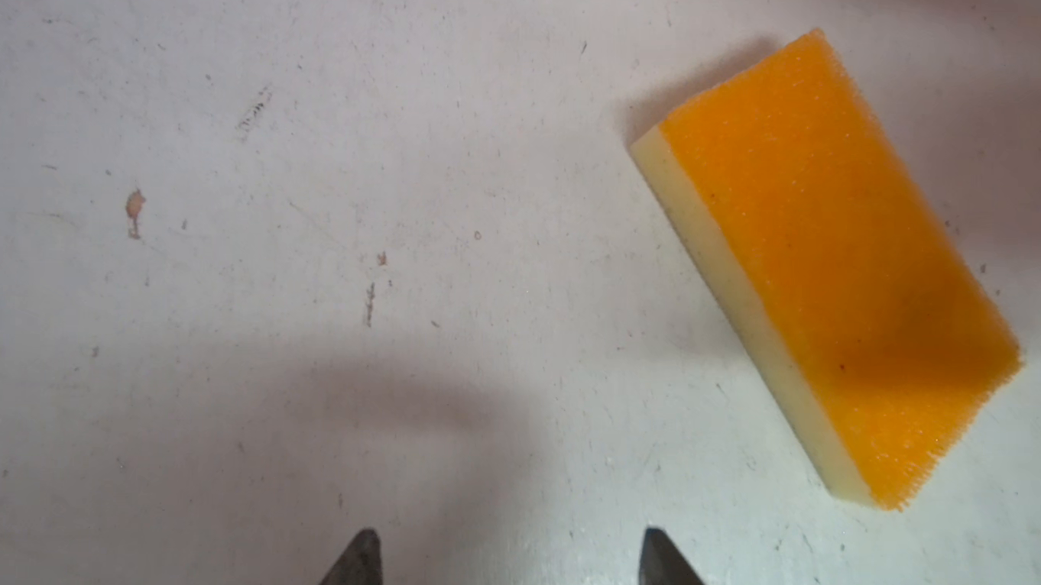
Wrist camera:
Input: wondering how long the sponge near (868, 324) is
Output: It's 11.5 cm long.
